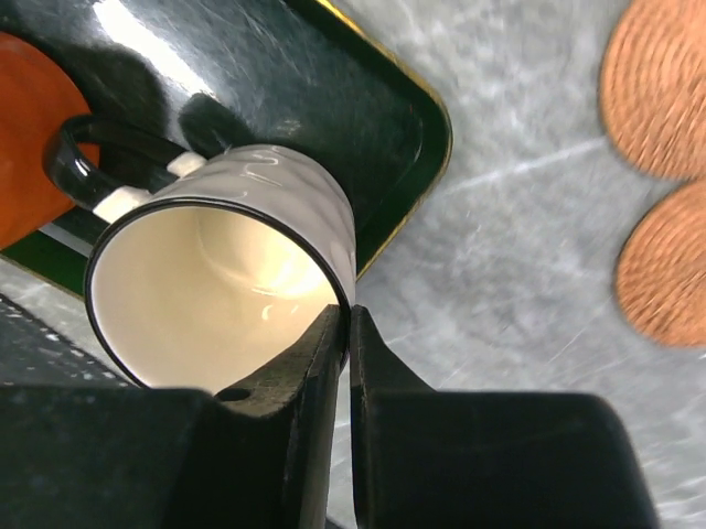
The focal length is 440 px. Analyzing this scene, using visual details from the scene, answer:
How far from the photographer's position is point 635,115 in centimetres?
20.0

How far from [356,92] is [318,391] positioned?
156 millimetres

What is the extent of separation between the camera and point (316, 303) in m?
0.196

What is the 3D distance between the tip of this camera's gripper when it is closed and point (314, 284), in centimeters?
5.6

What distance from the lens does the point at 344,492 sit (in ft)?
0.209

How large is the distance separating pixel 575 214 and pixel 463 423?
22.3 cm

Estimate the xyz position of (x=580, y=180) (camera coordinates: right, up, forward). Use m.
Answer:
(0.111, 0.042, 0.218)

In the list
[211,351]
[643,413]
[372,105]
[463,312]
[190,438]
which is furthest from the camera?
[643,413]

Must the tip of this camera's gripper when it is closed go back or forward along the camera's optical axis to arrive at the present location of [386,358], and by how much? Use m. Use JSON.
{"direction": "back", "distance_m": 0.053}

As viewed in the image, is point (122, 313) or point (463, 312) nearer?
point (122, 313)

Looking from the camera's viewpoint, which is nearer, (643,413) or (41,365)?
(41,365)

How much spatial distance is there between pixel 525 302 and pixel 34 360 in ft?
0.968

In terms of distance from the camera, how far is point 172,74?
7.57 inches

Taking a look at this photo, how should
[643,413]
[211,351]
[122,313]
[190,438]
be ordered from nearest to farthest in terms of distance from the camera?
1. [190,438]
2. [122,313]
3. [211,351]
4. [643,413]

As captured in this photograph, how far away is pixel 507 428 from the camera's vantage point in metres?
0.032

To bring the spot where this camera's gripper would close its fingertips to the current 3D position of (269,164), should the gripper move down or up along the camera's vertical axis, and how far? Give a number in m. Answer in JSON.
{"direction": "up", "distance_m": 0.055}

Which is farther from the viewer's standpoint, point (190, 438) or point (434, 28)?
point (434, 28)

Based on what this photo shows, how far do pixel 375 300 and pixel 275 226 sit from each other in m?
0.130

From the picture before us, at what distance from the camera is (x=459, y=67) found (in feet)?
0.642

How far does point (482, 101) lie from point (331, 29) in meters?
0.076

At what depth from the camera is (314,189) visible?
0.164 metres

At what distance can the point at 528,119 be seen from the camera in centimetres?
20.6

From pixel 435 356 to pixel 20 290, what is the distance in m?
0.241

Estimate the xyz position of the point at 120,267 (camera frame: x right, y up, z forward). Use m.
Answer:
(-0.082, -0.002, 0.147)

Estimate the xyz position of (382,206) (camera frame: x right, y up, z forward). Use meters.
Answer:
(0.010, 0.028, 0.218)

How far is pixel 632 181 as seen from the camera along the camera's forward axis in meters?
0.219

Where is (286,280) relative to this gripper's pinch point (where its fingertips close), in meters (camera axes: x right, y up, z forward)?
(-0.030, 0.010, 0.057)
